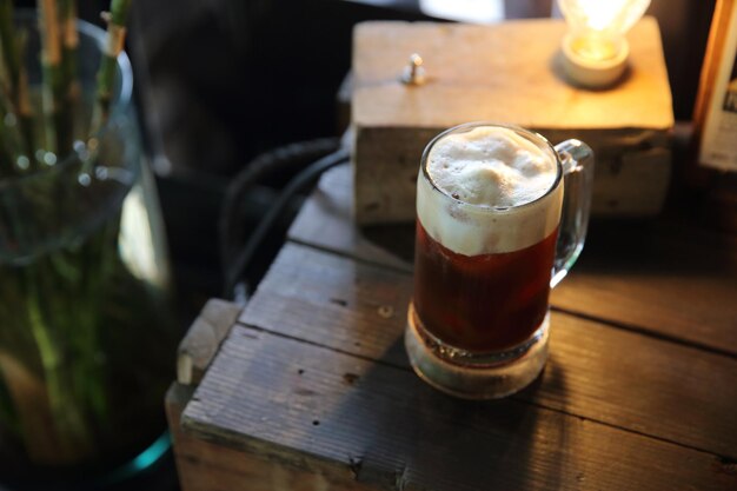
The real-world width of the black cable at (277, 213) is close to 0.9 centimeters.
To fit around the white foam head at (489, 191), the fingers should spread 7.8 centimeters.
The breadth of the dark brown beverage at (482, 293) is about 7.5 centimeters.
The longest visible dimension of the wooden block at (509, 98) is 20.1 centimeters.
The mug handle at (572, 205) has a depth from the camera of 85.8 centimeters.
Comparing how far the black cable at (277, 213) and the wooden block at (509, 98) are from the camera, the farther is the black cable.
